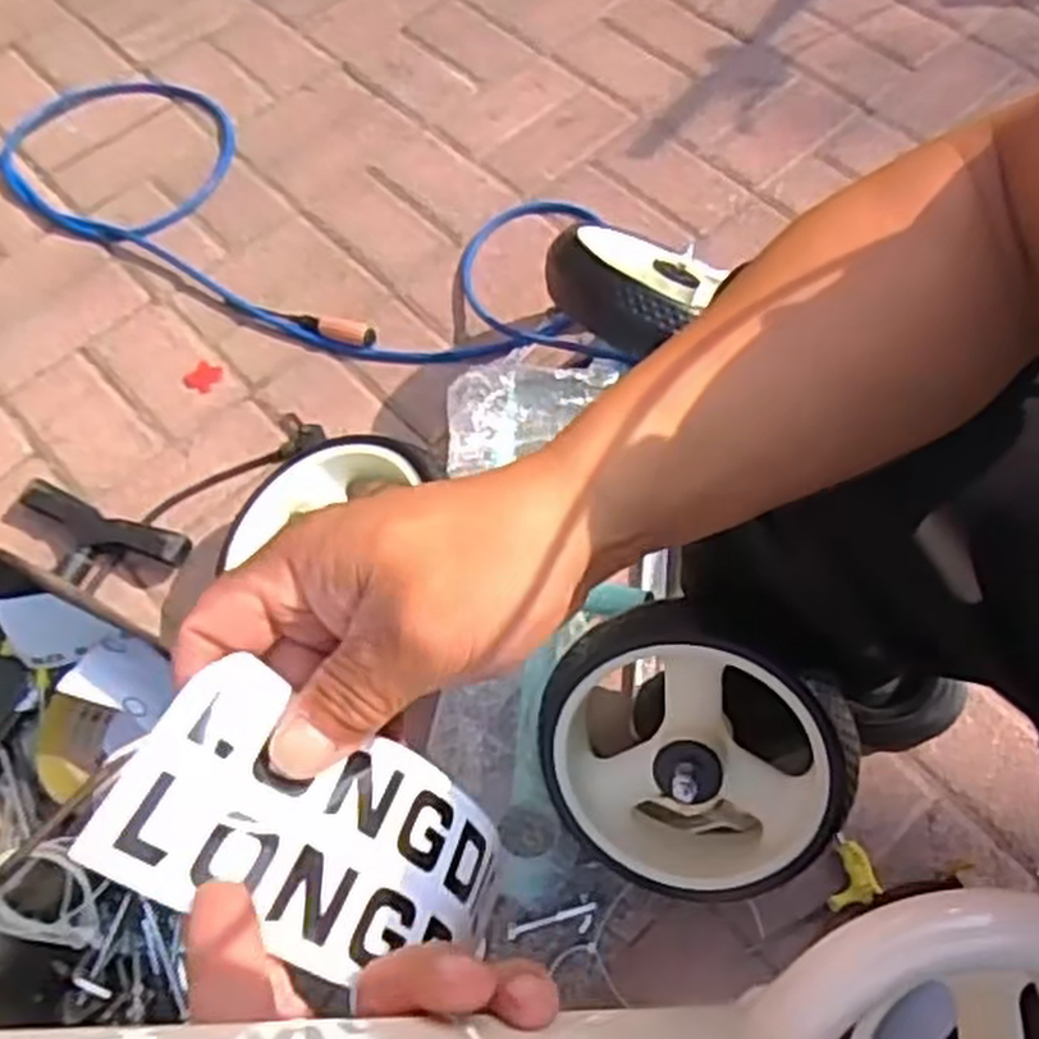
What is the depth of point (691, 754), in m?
0.714
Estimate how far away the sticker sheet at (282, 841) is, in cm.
30.3
